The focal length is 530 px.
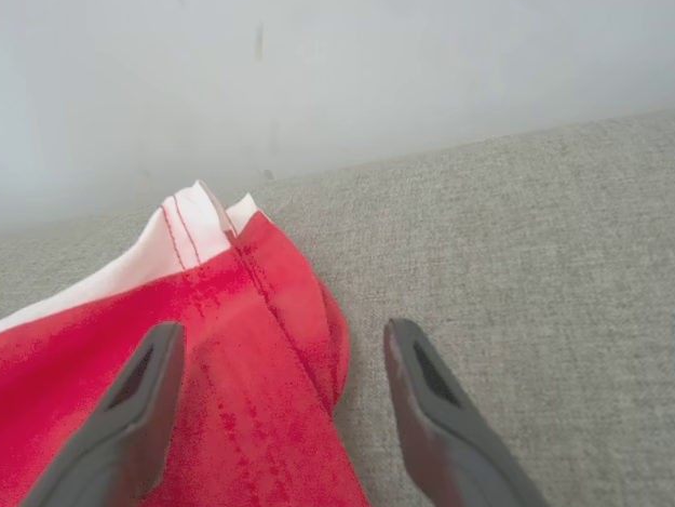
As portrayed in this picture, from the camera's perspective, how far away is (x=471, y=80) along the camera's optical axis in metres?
0.313

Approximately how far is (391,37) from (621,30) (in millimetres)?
116

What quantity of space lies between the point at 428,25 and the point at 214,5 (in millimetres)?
115

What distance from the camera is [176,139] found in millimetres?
357

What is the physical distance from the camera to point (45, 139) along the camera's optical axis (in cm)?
36.6

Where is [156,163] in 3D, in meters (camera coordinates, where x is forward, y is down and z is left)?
(0.372, -0.063, 0.127)

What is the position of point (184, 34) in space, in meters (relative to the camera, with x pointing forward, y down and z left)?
(0.309, -0.123, 0.087)

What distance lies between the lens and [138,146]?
1.191 feet

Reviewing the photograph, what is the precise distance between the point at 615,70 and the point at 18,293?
1.030 ft

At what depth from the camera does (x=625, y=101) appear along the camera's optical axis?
12.33 inches

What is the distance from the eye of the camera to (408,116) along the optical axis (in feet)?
1.089

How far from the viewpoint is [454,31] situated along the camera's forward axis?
0.296 metres

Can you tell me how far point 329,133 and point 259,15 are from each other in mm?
78

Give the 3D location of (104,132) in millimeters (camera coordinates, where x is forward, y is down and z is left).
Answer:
(358, -82, 157)

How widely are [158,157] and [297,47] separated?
0.126 metres

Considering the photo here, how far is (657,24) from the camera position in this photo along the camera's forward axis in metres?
0.285

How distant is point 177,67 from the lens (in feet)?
1.061
